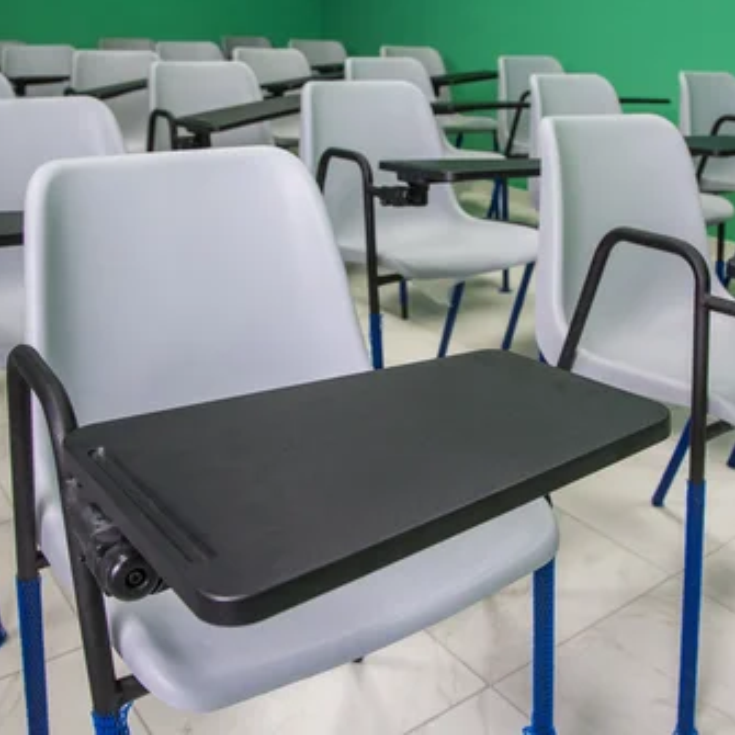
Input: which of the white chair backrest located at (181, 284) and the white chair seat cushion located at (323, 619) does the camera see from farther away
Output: the white chair backrest
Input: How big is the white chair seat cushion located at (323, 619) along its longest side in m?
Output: 0.43 m
